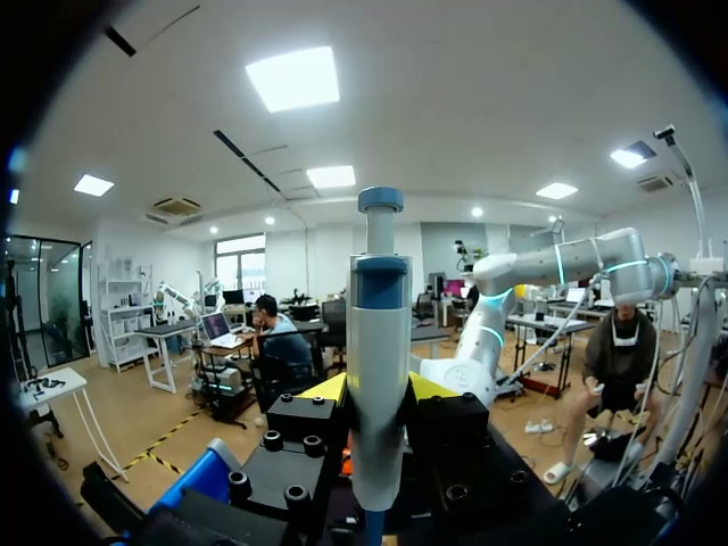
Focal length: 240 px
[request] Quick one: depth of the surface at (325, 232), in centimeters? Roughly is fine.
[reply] 533cm.
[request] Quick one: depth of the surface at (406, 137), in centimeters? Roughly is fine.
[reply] 213cm.
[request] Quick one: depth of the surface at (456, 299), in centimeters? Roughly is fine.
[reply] 457cm.
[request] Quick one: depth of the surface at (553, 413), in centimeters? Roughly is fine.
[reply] 147cm.
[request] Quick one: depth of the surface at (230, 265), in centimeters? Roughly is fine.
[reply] 539cm.
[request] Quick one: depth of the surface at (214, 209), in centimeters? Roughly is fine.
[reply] 347cm.
